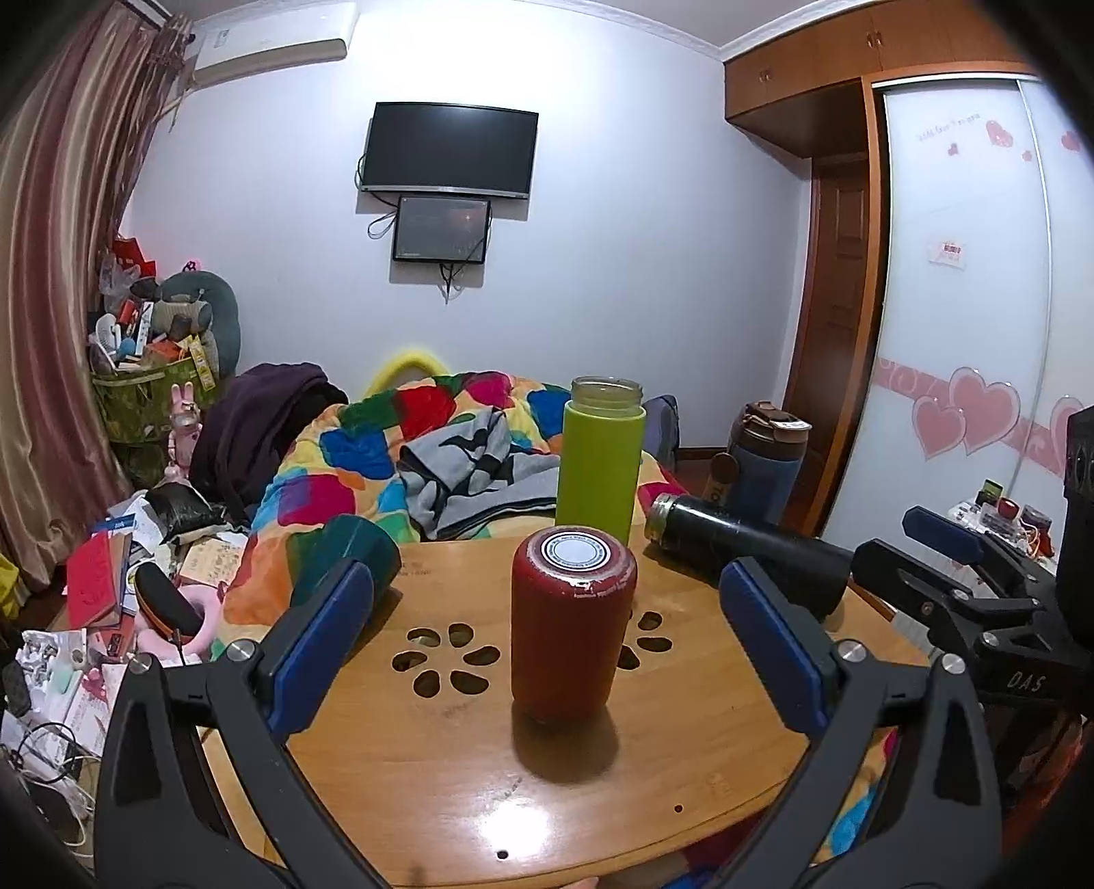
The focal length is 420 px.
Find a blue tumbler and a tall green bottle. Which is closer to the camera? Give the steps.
Blue tumbler: pixel (769, 440), depth ≈ 35.8 cm
Tall green bottle: pixel (606, 415), depth ≈ 29.3 cm
Depths: 29.3 < 35.8
Closer to the camera: tall green bottle
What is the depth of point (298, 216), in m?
1.424
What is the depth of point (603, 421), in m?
0.291
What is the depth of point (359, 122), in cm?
132.8
